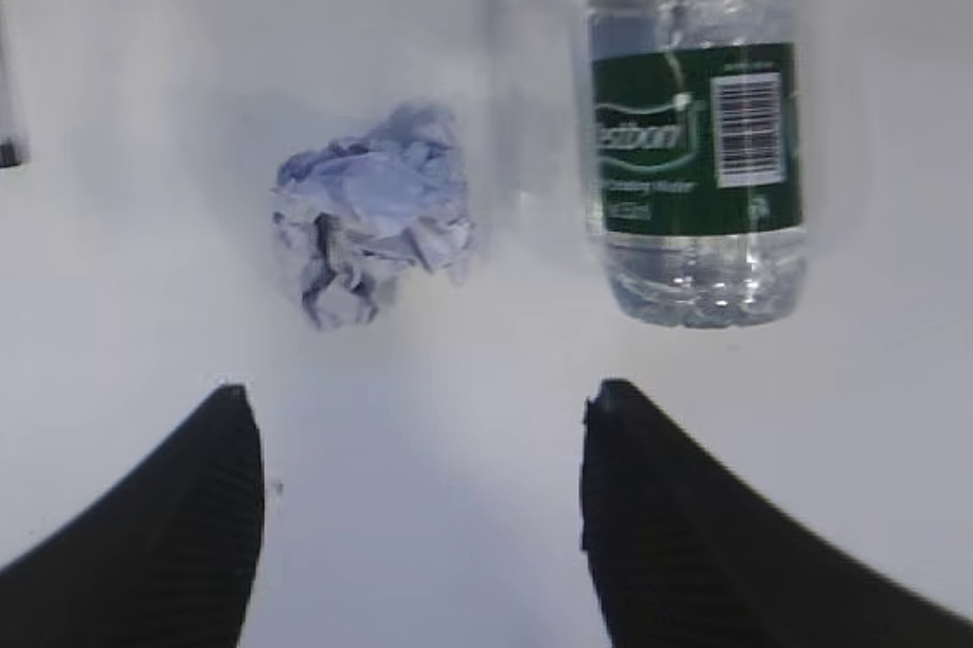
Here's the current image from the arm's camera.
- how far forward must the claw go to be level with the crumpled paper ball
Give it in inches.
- 4.7 inches
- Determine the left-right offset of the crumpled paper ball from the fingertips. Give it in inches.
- 0.4 inches to the left
